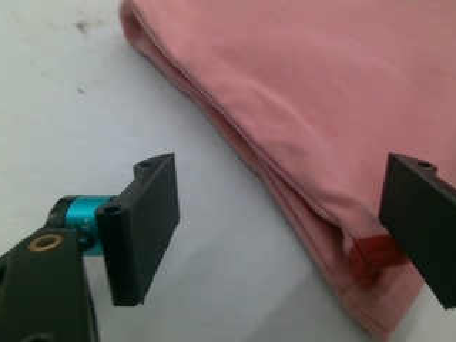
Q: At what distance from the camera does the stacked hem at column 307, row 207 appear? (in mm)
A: 104 mm.
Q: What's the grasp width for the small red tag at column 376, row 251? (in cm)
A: 1.6 cm.
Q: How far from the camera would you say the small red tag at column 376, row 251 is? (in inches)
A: 3.7 in.
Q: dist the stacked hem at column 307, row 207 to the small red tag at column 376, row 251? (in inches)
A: 1.0 in.
